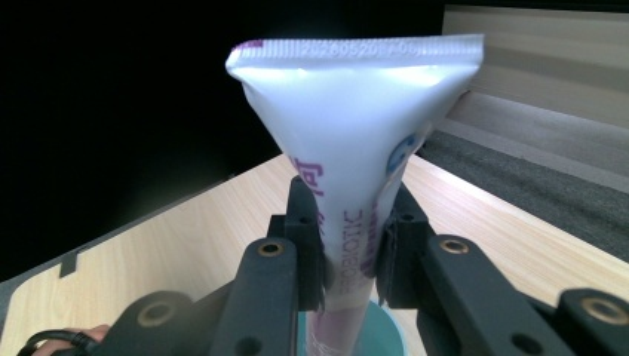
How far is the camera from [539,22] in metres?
1.170

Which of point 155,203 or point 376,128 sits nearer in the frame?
point 376,128

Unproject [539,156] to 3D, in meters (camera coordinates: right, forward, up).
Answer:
(1.016, 1.443, 0.095)

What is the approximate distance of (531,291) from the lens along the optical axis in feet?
1.031

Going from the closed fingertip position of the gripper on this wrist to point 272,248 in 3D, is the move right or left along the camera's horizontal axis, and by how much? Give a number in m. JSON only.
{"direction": "left", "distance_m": 0.018}

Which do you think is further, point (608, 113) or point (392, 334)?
point (608, 113)

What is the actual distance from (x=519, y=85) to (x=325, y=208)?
1.569 metres

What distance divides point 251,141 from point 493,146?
128.9cm

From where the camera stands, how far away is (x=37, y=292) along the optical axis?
436 mm

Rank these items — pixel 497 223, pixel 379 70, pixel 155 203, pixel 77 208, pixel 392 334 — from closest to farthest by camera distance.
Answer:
pixel 379 70 → pixel 392 334 → pixel 497 223 → pixel 77 208 → pixel 155 203

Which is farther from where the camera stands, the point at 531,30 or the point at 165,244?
the point at 531,30

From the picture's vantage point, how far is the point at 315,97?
5.7cm

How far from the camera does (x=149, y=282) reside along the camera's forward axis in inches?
16.33

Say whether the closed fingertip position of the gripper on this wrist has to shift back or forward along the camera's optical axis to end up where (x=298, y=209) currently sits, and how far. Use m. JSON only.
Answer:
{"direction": "back", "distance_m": 0.028}

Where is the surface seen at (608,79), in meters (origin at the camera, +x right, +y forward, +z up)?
(0.999, 1.086, 0.333)

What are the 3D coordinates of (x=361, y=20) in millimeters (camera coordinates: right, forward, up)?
(120, 815, 400)

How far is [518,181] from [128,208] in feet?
4.772

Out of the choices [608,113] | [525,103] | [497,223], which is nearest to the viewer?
[497,223]

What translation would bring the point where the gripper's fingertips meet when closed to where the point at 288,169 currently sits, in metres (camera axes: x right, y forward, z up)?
(-0.052, 0.443, 0.020)

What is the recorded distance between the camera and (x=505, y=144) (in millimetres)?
1558

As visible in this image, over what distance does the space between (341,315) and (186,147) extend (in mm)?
681

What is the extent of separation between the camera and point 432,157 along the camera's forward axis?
5.341 feet

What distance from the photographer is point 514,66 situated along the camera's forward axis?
1312 mm

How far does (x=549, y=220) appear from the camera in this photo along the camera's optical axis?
1194 millimetres

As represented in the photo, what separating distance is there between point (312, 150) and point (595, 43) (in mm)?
1449

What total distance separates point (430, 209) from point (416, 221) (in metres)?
0.373

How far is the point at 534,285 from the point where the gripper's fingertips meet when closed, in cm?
31.1
